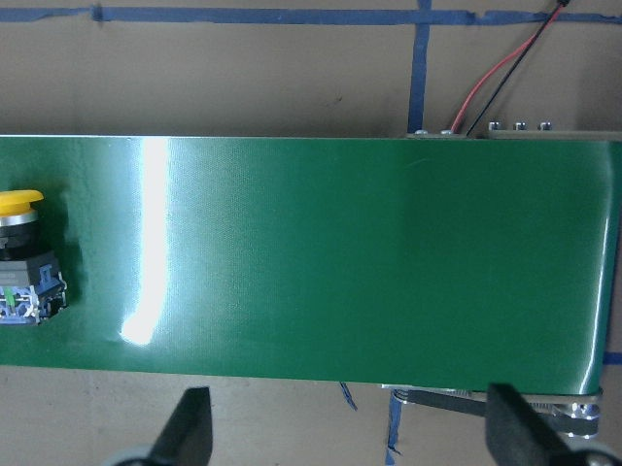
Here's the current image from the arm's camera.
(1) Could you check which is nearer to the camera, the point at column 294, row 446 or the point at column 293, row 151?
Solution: The point at column 293, row 151, it seems.
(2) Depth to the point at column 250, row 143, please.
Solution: 26.4 centimeters, roughly.
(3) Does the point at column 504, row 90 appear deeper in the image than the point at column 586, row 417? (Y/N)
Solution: Y.
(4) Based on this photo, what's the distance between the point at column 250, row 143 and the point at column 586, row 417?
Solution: Looks like 26.0 centimeters.
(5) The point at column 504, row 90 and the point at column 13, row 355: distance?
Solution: ~37.9 centimeters
